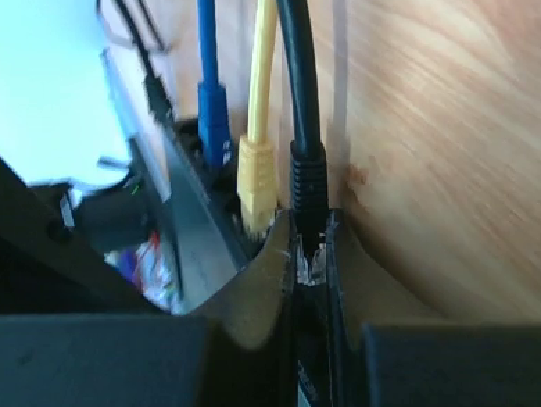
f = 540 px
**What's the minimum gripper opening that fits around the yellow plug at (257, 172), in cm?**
1.2 cm

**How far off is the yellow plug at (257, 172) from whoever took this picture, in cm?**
16.4 cm

